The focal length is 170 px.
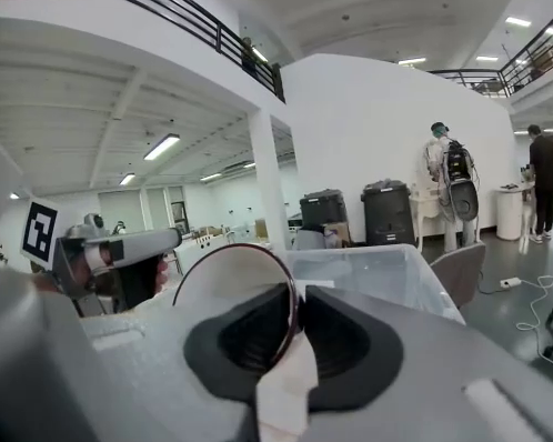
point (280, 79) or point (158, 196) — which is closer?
point (280, 79)

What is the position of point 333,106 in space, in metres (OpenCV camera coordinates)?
(0.912, -1.893, 2.285)

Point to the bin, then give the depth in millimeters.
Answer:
(386, 267), 418 millimeters

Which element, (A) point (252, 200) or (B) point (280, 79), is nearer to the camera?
(B) point (280, 79)

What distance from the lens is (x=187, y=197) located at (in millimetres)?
5834

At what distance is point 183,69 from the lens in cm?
104.0

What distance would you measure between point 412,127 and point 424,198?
113.0 centimetres

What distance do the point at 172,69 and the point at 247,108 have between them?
108.1 cm

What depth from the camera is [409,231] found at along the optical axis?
1626 millimetres

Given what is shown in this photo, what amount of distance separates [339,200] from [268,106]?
1720 mm

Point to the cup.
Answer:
[228, 278]

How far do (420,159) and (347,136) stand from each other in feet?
4.01

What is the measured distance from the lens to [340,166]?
248.3 centimetres

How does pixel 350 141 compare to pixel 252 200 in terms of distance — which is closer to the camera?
pixel 350 141

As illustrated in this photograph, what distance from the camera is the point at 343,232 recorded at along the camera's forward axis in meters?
1.80

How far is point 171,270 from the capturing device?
3.79 meters

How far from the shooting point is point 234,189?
238.11 inches

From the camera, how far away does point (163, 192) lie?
550.5 cm

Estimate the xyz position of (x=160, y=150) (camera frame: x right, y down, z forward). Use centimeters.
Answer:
(-199.3, -113.3, 244.3)
